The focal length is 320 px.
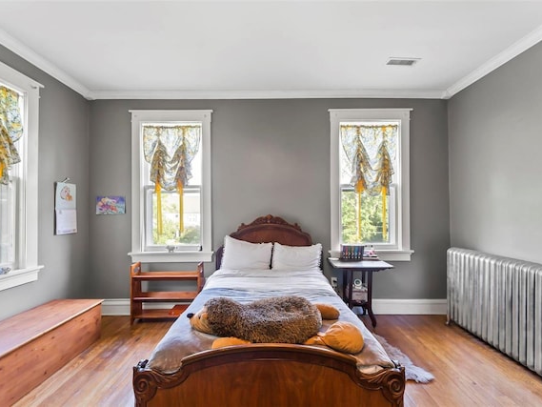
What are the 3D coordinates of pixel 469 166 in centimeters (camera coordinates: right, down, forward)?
(219, -41, 355)

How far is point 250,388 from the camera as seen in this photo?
1.64 m

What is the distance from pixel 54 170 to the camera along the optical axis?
331cm

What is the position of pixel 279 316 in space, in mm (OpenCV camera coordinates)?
(50, 662, 1880)

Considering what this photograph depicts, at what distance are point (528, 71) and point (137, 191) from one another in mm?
4115

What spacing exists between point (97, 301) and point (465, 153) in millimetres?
4233

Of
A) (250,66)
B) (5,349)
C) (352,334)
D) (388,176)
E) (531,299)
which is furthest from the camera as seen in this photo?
(388,176)

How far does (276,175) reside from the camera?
155 inches

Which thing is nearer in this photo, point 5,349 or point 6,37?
point 5,349

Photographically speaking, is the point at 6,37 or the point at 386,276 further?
the point at 386,276

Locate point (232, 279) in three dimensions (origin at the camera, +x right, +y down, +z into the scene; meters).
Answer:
(-0.36, 0.72, 3.05)

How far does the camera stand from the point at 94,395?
226cm

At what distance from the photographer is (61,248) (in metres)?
3.41

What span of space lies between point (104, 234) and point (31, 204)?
103cm

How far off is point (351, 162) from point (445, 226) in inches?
54.8

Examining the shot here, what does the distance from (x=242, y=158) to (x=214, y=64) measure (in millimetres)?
1152

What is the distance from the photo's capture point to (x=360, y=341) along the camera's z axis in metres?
1.70

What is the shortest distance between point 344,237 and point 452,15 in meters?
2.45

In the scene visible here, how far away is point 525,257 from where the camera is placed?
277 cm

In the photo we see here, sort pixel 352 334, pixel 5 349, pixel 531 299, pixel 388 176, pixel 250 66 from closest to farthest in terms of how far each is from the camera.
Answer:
pixel 352 334, pixel 5 349, pixel 531 299, pixel 250 66, pixel 388 176

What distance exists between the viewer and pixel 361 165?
12.8 ft

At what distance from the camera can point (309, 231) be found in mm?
3915
